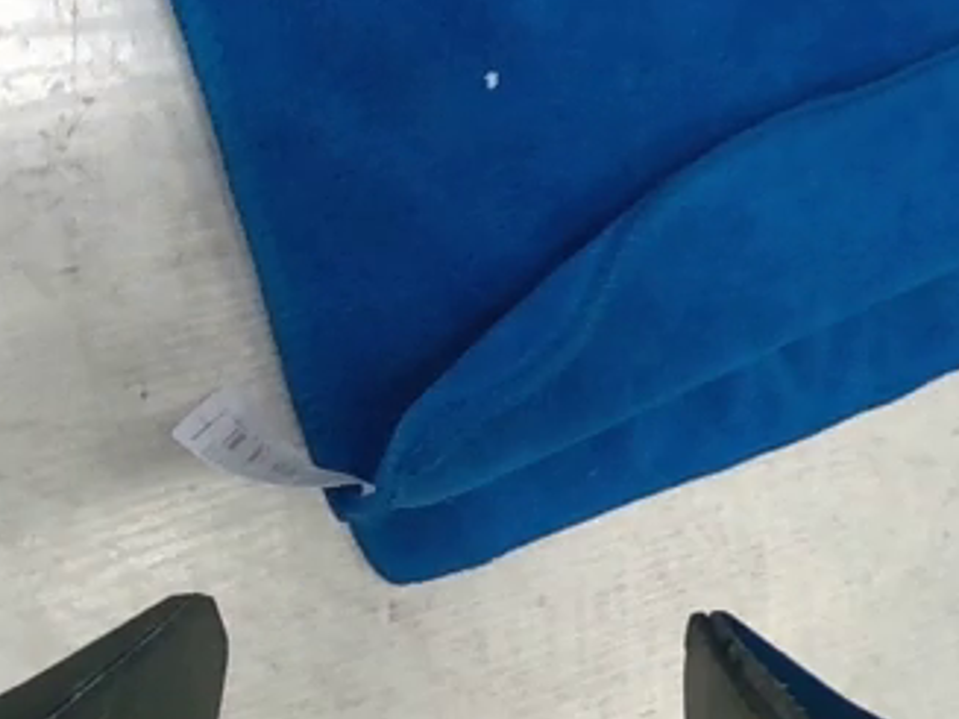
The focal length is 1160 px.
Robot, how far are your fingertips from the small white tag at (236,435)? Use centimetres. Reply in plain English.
Something like 9.8 centimetres.
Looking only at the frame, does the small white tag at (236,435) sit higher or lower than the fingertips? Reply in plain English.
The small white tag at (236,435) is higher in the frame.
